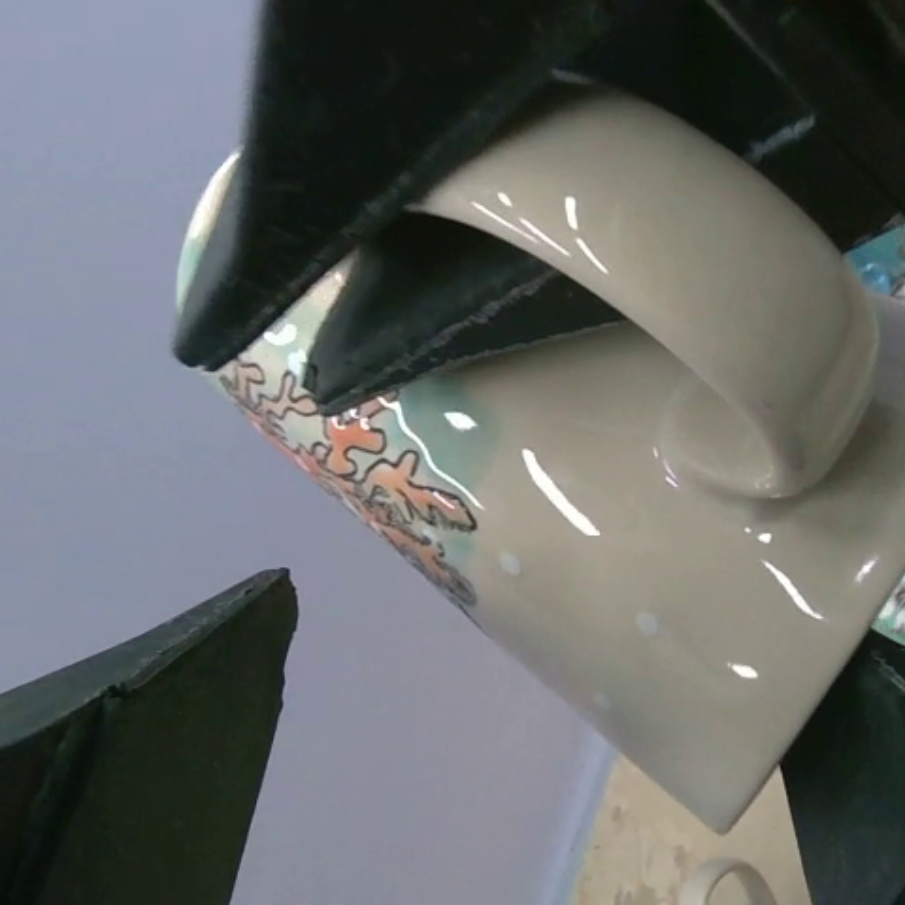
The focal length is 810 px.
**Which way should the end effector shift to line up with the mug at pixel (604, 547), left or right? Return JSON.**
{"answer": "right"}

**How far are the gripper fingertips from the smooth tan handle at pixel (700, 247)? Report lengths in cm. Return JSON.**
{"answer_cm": 9.0}

